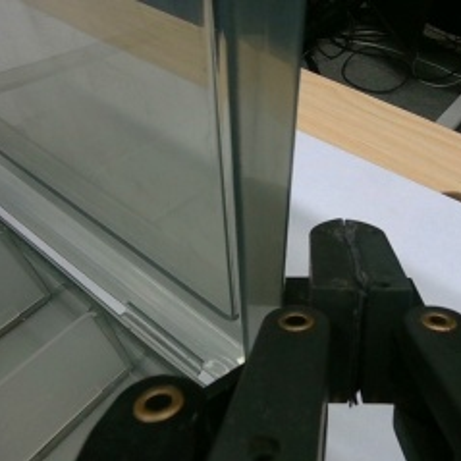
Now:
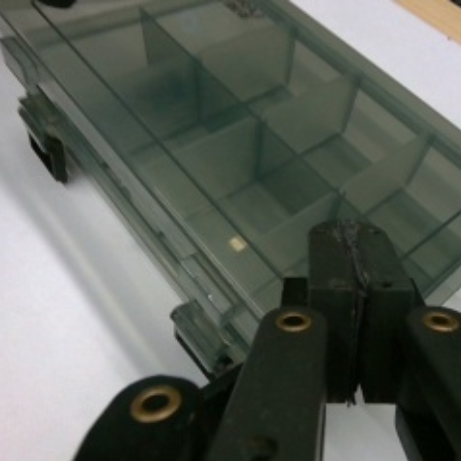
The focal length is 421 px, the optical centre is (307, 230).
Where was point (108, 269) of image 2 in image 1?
out of view
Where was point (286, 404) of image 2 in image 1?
on the gripper
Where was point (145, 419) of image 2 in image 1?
on the gripper
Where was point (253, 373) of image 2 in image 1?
on the gripper
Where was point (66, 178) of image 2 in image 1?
out of view
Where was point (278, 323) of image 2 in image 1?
on the gripper
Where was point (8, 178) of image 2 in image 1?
out of view
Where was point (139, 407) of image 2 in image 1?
on the gripper
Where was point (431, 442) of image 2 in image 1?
on the gripper
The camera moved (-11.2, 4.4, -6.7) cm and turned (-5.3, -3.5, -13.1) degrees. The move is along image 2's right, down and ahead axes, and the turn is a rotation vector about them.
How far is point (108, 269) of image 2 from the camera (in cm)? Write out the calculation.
Same point in image 1: out of view, so can't triangulate
Estimated depth ≈ 17.2 cm
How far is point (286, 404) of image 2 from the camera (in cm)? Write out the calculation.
Same point in image 1: it moves with the camera, so can't triangulate
Estimated depth ≈ 5.3 cm
